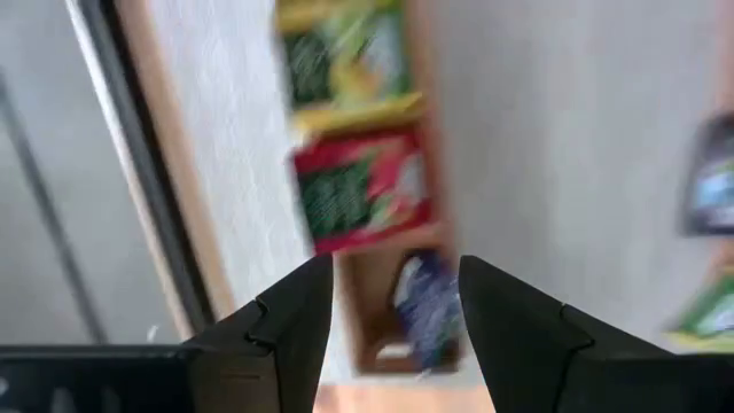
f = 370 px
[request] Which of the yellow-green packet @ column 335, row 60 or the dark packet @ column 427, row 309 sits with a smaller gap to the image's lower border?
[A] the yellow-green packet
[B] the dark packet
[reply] [B]
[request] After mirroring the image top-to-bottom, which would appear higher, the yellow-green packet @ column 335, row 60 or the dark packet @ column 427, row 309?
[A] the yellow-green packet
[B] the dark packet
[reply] [B]
